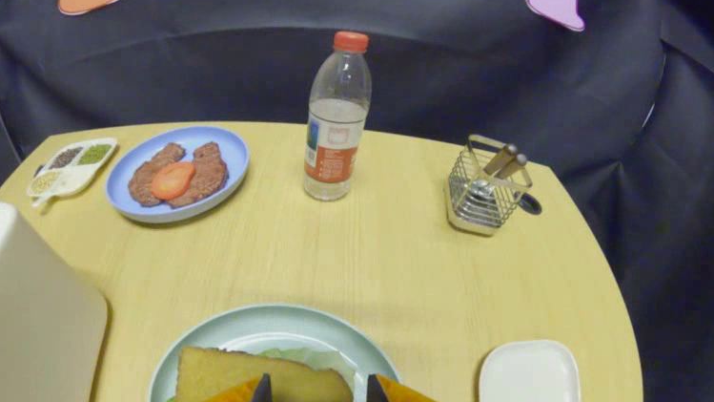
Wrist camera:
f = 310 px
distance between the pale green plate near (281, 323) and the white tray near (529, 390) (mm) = 269
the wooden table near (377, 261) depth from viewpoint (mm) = 332
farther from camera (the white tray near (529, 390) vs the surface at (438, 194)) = surface at (438, 194)
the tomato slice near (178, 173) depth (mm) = 349
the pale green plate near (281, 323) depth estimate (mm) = 236
